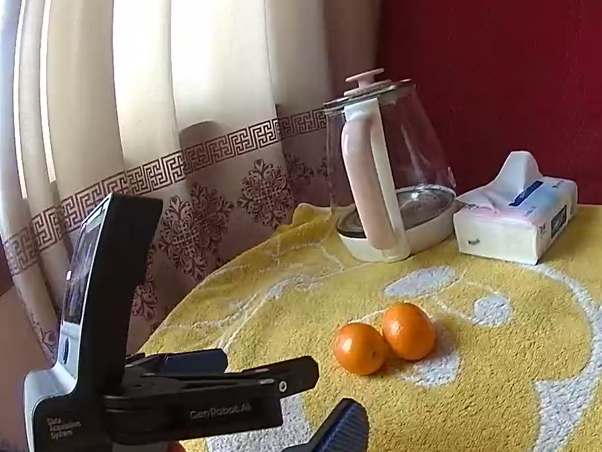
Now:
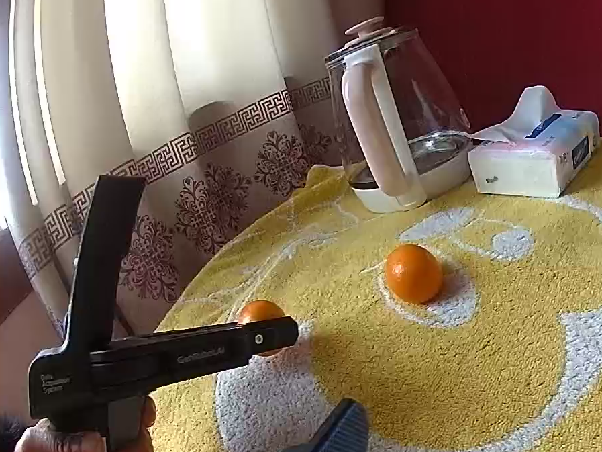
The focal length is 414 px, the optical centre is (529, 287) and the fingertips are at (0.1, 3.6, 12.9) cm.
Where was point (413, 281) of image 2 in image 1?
[409, 341]
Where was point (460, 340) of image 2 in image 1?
[445, 399]
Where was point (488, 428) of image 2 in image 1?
out of view
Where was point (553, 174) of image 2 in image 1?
[532, 243]
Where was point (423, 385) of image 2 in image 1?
[411, 439]
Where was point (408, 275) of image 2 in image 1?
[405, 335]
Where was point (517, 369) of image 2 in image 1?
[497, 430]
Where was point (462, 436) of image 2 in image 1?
out of view
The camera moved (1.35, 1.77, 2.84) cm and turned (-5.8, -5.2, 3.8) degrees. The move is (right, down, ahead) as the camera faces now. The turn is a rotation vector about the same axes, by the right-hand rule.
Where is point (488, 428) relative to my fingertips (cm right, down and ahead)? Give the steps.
Same point in image 1: out of view, so can't triangulate
Depth ≈ 18.6 cm
Right of the camera ≈ -1.9 cm
Down from the camera ≈ 6.6 cm
From the fingertips = (right, down, depth) − fingertips = (-1.9, 6.6, 18.6) − (0.1, 3.6, 12.9) = (-2.0, 3.0, 5.7) cm
Would closing now pinch that exact spot? no
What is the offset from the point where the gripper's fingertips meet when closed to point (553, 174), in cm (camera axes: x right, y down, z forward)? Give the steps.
Same point in image 1: (532, 243)
Lens distortion: too large to triangulate
Depth ≈ 35.8 cm
Right of the camera ≈ 2.1 cm
Down from the camera ≈ -10.1 cm
From the fingertips = (right, down, depth) − fingertips = (2.1, -10.1, 35.8) − (0.1, 3.6, 12.9) = (2.0, -13.7, 22.9) cm
Would closing now pinch that exact spot? no
